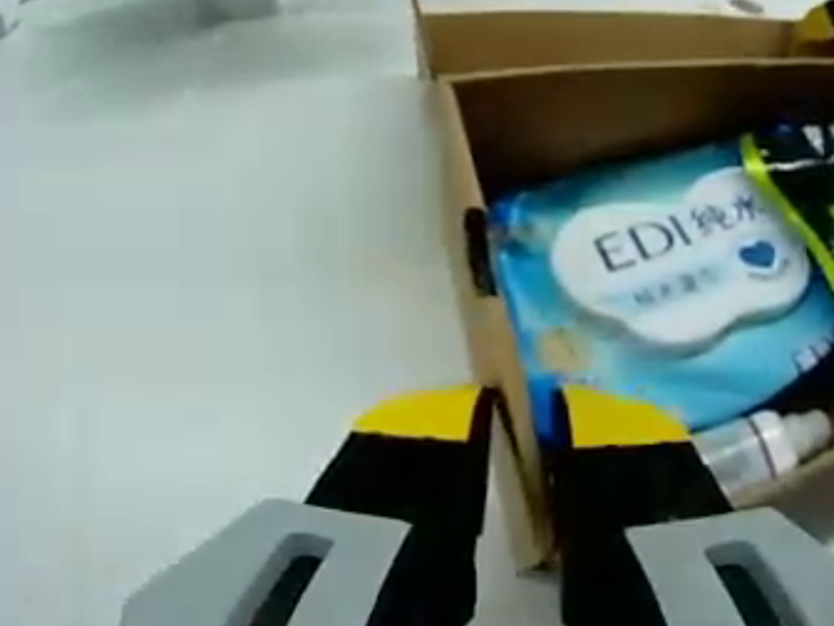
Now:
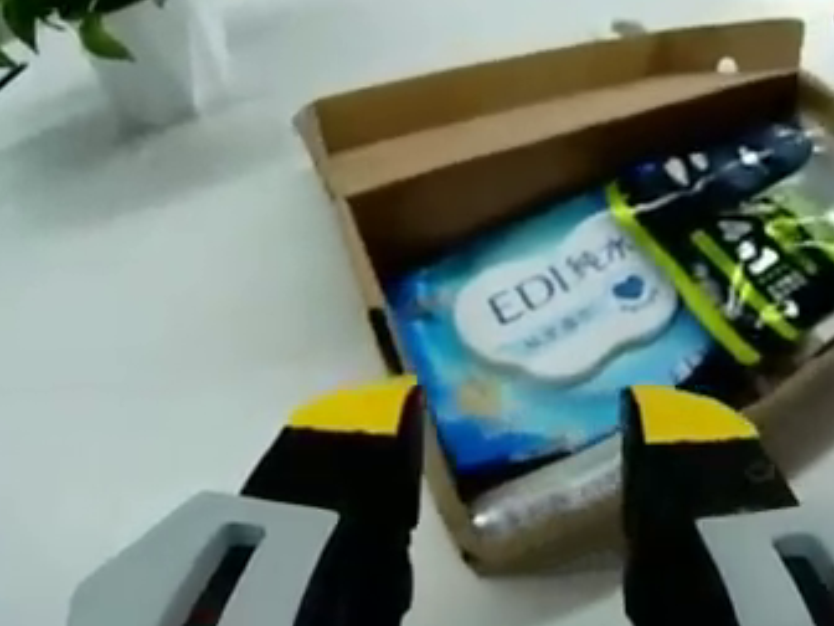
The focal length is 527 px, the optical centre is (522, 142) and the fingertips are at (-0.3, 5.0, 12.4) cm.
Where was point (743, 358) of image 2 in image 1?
out of view
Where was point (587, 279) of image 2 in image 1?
[711, 236]
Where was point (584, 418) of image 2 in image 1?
[689, 399]
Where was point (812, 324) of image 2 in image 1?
out of view
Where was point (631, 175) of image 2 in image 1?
[766, 131]
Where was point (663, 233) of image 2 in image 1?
[800, 199]
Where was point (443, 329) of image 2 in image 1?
[535, 266]
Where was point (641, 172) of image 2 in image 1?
[777, 131]
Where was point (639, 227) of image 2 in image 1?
[773, 188]
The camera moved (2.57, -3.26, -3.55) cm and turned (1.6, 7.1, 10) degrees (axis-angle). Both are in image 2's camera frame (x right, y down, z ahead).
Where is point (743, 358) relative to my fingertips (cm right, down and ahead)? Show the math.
In image 1: out of view, so can't triangulate
Depth by eye ≈ 18.0 cm
Right of the camera ≈ 8.6 cm
Down from the camera ≈ 8.4 cm
From the fingertips = (right, down, depth) − fingertips = (8.6, 8.4, 18.0) − (-0.3, 5.0, 12.4) = (8.9, 3.4, 5.6) cm
Between the fingers? no
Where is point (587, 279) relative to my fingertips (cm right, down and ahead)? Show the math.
In image 1: (711, 236)
Lens distortion: too large to triangulate
Depth by eye ≈ 23.9 cm
Right of the camera ≈ 3.0 cm
Down from the camera ≈ 6.4 cm
From the fingertips = (right, down, depth) − fingertips = (3.0, 6.4, 23.9) − (-0.3, 5.0, 12.4) = (3.3, 1.4, 11.5) cm
Between the fingers? no
